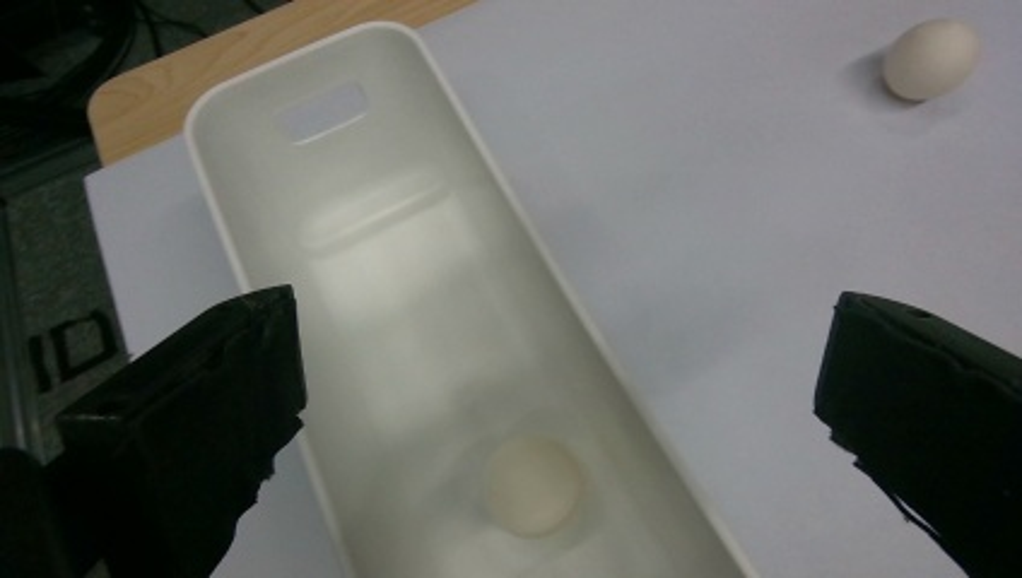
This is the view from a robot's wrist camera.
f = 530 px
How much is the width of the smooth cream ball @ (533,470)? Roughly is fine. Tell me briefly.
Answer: Best guess: 4 centimeters.
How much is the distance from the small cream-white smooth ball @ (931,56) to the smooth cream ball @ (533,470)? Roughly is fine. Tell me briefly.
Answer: Approximately 29 centimeters.
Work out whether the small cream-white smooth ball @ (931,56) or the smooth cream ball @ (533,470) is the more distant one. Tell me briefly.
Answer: The small cream-white smooth ball is more distant.
